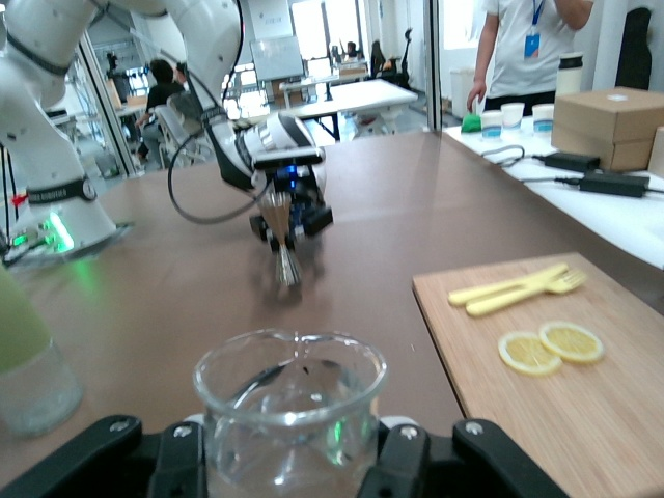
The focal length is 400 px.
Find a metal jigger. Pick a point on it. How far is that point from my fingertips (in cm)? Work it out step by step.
Where the fingertips would meet: pixel (308, 396), depth ≈ 16.4 cm
Metal jigger: pixel (275, 202), depth ≈ 54.5 cm
Ahead = object depth − fingertip depth = 54.5 − 16.4 = 38.1 cm
Right of the fingertips ≈ -7.0 cm
Down from the fingertips ≈ -12.4 cm
Straight-line distance = √(ahead² + right² + down²) = √(38.1² + (-7.0)² + (-12.4)²) = 40.7 cm
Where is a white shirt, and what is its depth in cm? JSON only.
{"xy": [520, 75], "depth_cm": 175.1}
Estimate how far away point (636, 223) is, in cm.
66.1
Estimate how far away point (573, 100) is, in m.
1.000
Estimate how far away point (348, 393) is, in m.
0.142
